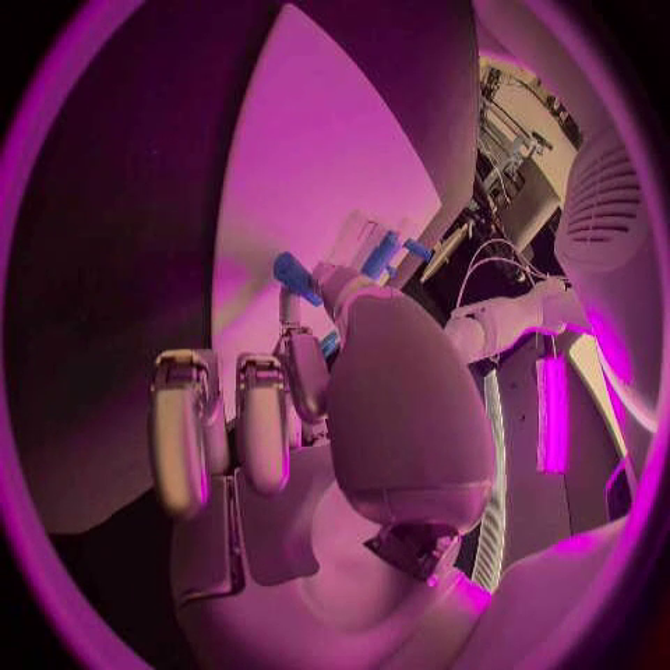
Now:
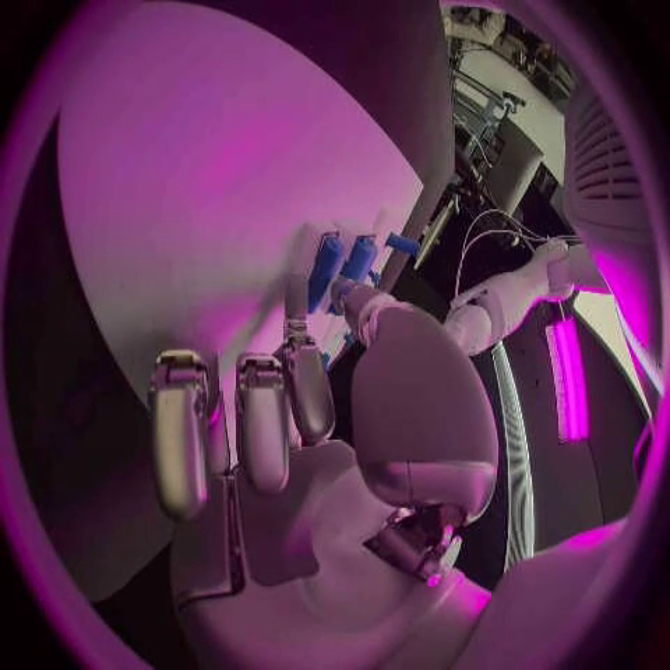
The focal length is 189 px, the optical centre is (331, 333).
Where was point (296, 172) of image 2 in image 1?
[360, 173]
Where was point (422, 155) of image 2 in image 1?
[444, 178]
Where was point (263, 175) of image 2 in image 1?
[342, 169]
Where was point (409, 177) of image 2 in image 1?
[429, 192]
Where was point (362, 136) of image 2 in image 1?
[403, 158]
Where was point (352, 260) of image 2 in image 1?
[381, 248]
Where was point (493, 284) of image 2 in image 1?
[491, 304]
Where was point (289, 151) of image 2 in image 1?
[360, 159]
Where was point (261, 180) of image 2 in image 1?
[340, 173]
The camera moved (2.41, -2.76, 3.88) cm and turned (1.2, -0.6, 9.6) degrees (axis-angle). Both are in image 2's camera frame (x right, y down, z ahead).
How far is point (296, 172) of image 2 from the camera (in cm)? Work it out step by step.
Same point in image 1: (360, 173)
Lens distortion: too large to triangulate
Depth ≈ 8.2 cm
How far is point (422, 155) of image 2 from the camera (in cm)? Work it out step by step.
Same point in image 1: (444, 178)
Lens distortion: too large to triangulate
Depth ≈ 19.5 cm
